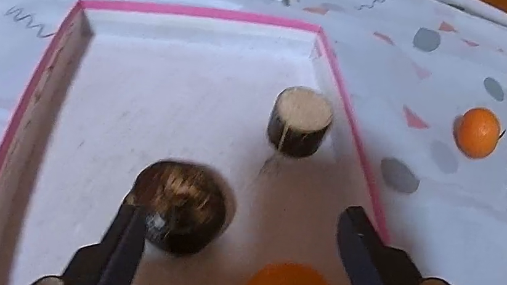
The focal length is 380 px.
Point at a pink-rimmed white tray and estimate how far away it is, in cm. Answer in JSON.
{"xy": [181, 12], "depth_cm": 27.3}
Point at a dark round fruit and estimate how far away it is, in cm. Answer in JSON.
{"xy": [184, 198], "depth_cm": 16.4}
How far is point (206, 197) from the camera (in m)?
0.168
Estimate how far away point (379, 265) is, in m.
0.081
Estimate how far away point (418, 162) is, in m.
0.245
